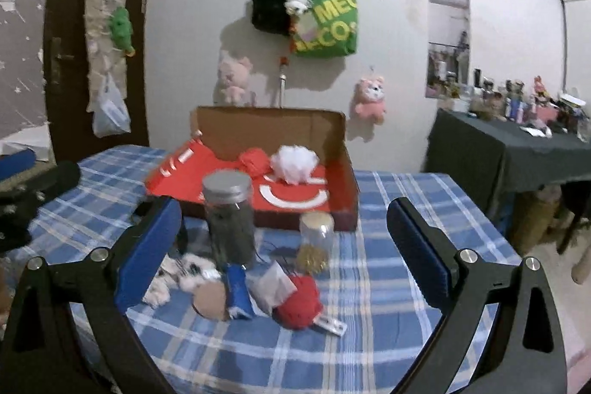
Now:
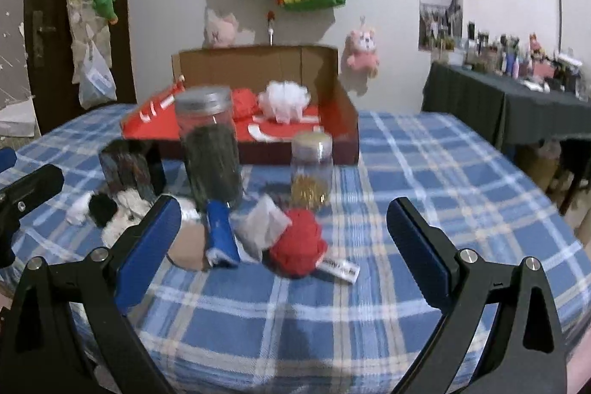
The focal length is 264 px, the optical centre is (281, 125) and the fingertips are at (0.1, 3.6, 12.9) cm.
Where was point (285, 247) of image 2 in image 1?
[290, 307]
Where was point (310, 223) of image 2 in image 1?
[311, 289]
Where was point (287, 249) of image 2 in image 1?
[291, 309]
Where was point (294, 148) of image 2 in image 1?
[301, 227]
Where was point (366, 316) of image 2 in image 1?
[349, 360]
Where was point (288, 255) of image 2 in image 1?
[291, 313]
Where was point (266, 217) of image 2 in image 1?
[276, 282]
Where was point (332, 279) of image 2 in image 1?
[325, 332]
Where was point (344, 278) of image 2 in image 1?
[334, 332]
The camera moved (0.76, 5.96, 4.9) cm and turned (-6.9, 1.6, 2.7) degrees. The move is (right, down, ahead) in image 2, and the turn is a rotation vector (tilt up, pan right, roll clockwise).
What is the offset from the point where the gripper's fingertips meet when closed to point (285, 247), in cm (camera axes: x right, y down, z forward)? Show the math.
Same point in image 1: (290, 307)
Lens distortion: too large to triangulate
Depth ≈ 18.9 cm
Right of the camera ≈ 0.3 cm
Down from the camera ≈ 9.5 cm
Offset = (right, down, depth) - fingertips = (0.3, 9.5, 18.9) - (0.1, 3.6, 12.9) = (0.2, 5.9, 6.0) cm
If I closed now, would that point be between the fingertips? no
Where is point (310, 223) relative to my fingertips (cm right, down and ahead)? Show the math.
Same point in image 1: (311, 289)
Lens distortion: too large to triangulate
Depth ≈ 21.1 cm
Right of the camera ≈ 2.4 cm
Down from the camera ≈ 8.3 cm
Offset = (right, down, depth) - fingertips = (2.4, 8.3, 21.1) - (0.1, 3.6, 12.9) = (2.3, 4.7, 8.2) cm
If I closed now, would that point be between the fingertips? no
